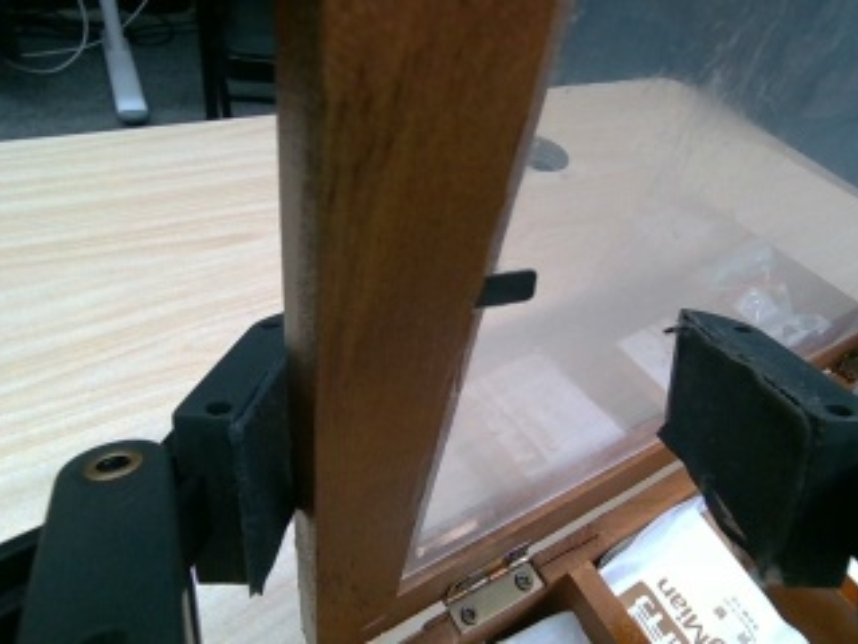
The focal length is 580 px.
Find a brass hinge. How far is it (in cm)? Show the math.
Location: (502, 583)
Edge pixels: (450, 615), (532, 568)
Span in the image = sqrt((532 - 450)**2 + (615 - 568)**2) = 95 px
True span ~ 2.3 cm
Distance from the camera = focal length * true span / span in the image = 580 * 2.3 / 95 = 14.0 cm
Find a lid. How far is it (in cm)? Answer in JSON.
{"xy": [770, 146], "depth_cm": 8.6}
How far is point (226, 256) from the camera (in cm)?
27.3
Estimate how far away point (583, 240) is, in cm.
7.3
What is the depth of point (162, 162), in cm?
31.5
